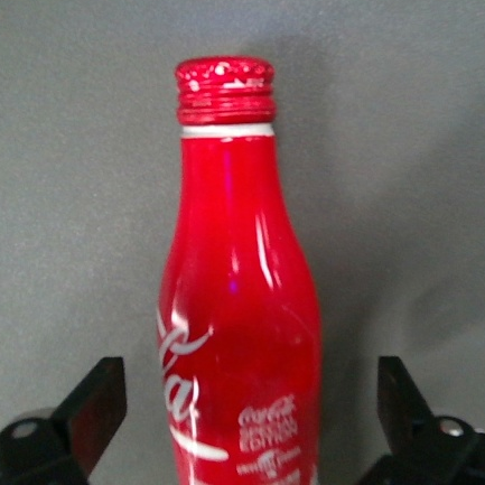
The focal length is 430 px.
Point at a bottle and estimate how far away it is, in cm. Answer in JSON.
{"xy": [238, 316], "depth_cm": 12.2}
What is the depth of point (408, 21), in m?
0.141
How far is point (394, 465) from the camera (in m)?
0.076
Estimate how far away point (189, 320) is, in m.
0.124
